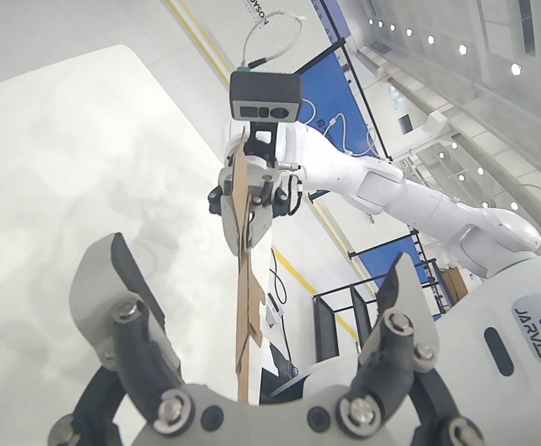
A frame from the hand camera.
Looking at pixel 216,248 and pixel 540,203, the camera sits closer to pixel 216,248.
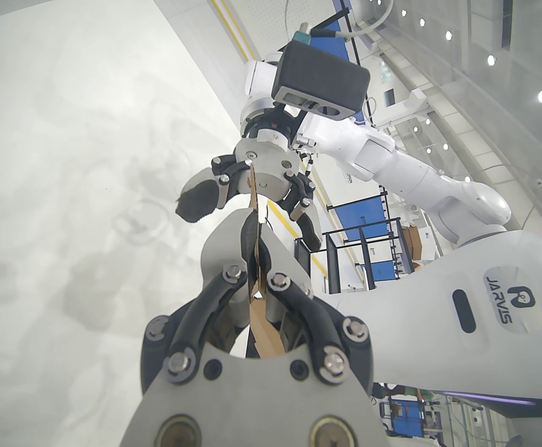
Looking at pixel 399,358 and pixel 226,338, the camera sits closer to pixel 226,338.
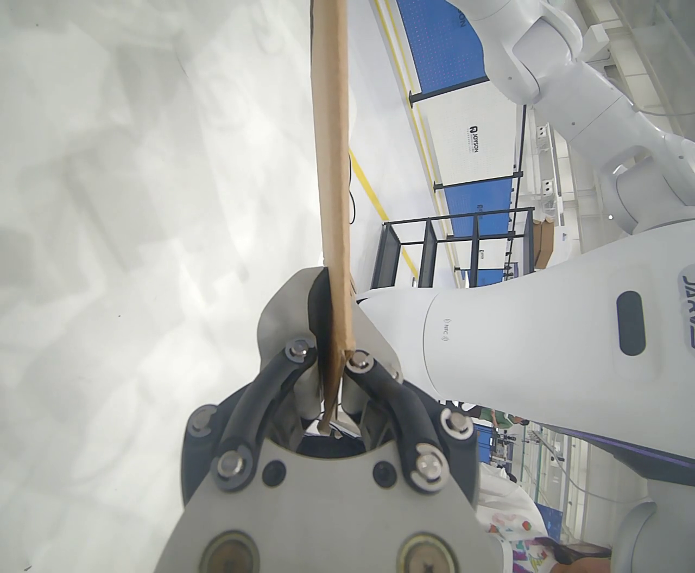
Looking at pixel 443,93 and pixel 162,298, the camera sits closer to pixel 162,298.
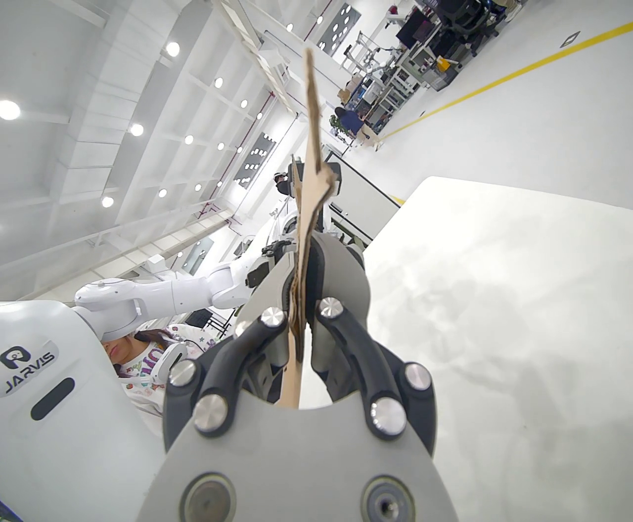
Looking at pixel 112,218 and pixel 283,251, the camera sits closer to pixel 283,251.
